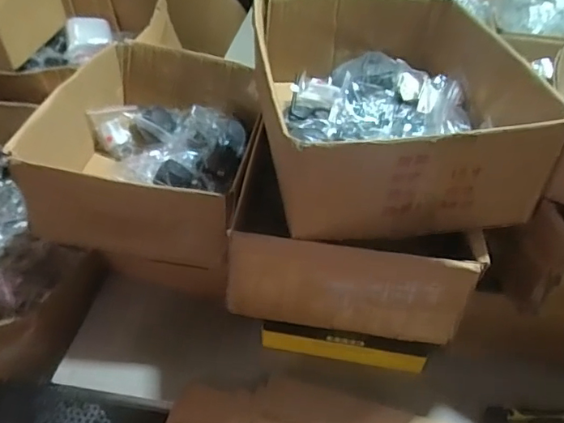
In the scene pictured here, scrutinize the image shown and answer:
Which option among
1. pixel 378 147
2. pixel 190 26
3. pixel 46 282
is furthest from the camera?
pixel 190 26

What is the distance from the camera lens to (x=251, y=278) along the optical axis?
1.737ft

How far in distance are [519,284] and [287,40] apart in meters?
0.411

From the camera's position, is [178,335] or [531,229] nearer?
[531,229]

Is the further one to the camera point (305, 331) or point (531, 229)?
point (305, 331)

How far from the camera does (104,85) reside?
763mm

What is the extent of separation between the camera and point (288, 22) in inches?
25.80

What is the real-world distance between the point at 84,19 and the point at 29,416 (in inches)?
39.74

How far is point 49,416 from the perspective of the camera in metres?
0.598

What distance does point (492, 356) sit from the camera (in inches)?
24.43

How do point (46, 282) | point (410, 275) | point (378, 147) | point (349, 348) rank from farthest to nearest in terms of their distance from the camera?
point (46, 282) > point (349, 348) > point (410, 275) > point (378, 147)

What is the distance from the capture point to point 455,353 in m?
0.637

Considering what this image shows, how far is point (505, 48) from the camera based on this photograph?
54.7 centimetres

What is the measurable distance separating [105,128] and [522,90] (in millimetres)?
553

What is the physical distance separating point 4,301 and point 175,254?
218mm

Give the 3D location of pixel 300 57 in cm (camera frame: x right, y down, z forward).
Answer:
(2.5, -20.7, 69.3)

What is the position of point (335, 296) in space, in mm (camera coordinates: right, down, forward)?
(55, 87, 523)

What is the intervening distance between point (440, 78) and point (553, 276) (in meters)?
0.283

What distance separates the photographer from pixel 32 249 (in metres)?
0.789

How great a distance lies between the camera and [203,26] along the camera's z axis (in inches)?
73.22

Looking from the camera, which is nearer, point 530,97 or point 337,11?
point 530,97

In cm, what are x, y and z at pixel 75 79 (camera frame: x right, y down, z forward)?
(-26.8, -17.1, 67.6)

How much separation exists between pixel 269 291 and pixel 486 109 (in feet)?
1.062
